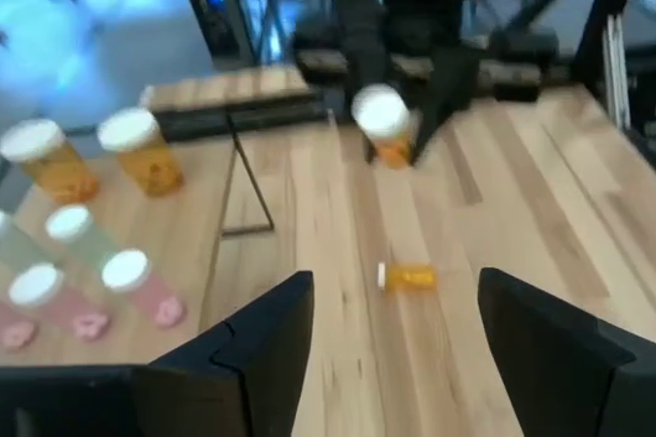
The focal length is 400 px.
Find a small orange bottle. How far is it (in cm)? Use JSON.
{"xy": [397, 276], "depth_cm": 43.7}
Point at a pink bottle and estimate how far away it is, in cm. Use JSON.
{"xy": [40, 292], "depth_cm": 23.0}
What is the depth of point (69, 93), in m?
2.365
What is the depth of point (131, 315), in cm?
28.6
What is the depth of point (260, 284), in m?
0.466
